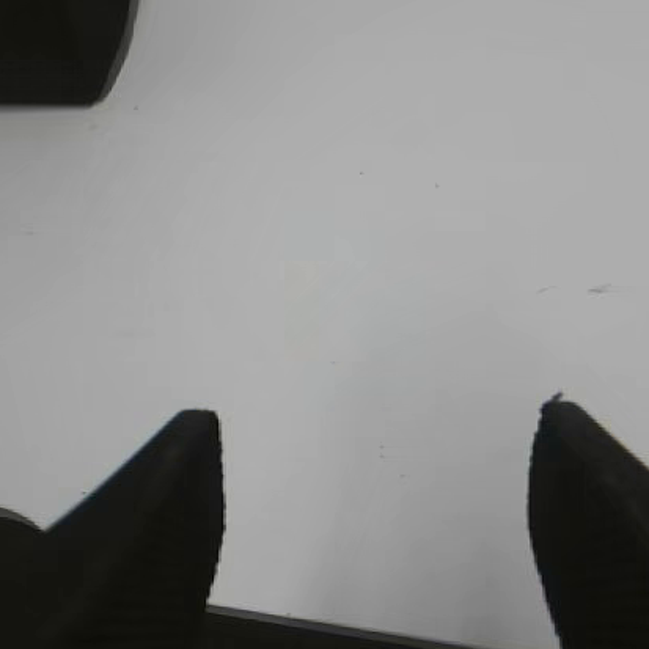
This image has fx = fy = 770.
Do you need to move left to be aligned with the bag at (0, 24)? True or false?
True
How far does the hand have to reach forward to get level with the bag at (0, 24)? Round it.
34 centimetres
